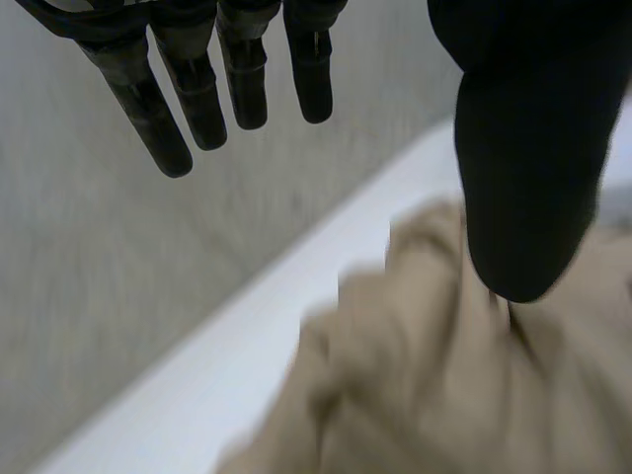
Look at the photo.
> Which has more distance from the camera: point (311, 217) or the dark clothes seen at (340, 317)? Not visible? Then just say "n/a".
n/a
> How far are point (166, 80) and point (327, 258) from each other? Roughly is fine.
Around 41 cm.
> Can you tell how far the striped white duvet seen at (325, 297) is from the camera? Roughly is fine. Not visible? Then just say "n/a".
n/a
> Does this frame include the table?
yes
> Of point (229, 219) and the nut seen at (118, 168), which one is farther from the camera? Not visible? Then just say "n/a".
n/a
